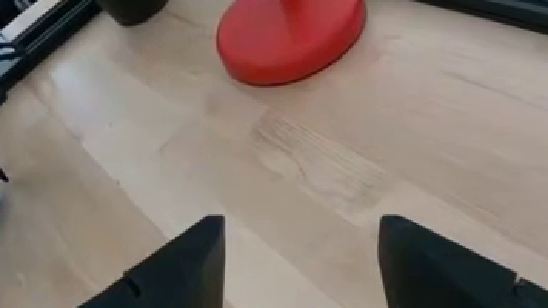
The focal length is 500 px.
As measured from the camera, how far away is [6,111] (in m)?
0.593

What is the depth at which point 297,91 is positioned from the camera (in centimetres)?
43.0

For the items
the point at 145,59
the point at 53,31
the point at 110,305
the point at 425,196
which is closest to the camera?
the point at 110,305

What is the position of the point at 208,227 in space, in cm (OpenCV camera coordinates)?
(-1.3, 1.4, 9.8)

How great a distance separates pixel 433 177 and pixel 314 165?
85 millimetres

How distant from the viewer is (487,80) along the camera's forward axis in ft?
1.191

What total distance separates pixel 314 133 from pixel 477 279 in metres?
0.319

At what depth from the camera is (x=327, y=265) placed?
321 millimetres

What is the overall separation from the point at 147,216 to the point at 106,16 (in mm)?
360

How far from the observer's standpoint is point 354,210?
1.110 feet

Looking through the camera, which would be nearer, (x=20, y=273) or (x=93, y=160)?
(x=20, y=273)

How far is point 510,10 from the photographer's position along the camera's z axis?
378 mm

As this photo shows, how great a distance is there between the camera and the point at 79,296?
0.378 m

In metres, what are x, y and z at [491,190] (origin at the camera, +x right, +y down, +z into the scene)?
(0.133, 0.022, 0.312)

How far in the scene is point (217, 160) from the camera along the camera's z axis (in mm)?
414

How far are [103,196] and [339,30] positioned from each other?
0.252m

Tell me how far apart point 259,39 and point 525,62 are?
215 mm

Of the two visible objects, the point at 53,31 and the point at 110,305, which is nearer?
the point at 110,305

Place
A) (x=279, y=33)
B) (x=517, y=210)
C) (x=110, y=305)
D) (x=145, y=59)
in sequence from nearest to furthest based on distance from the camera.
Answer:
(x=110, y=305), (x=517, y=210), (x=279, y=33), (x=145, y=59)

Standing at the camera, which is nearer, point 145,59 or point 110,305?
point 110,305

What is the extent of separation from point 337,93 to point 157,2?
29.8 cm

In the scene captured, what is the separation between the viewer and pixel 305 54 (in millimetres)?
424

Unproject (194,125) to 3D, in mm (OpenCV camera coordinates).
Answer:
(-73, -26, 452)
